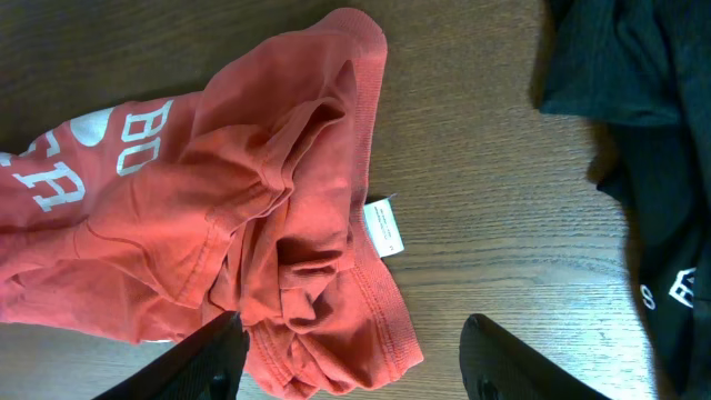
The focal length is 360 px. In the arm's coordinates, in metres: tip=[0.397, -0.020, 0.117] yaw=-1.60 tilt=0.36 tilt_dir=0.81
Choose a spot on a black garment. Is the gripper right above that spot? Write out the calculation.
Black garment: at (628, 81)
Spot straight below the gripper: (411, 219)
Error right in the picture ≈ 0.093 m
Error up in the picture ≈ 0.074 m
Picture right, in the arm's axes = (cos(yaw), sin(yaw)) = (cos(-1.60), sin(-1.60)) = (-0.029, -1.000)
Picture up, in the arm's axes = (-sin(yaw), cos(yaw)) = (1.000, -0.029)
Move = error right × picture right + error up × picture up = 0.093 × (-0.029, -1.000) + 0.074 × (1.000, -0.029) = (0.071, -0.095) m
New position = tip + move = (0.397, -0.020) + (0.071, -0.095) = (0.468, -0.115) m
Length of the move = √(0.071² + (-0.095)²) = 0.119 m
Lined up (within 0.02 m)? 0.119 ≥ 0.02, so no
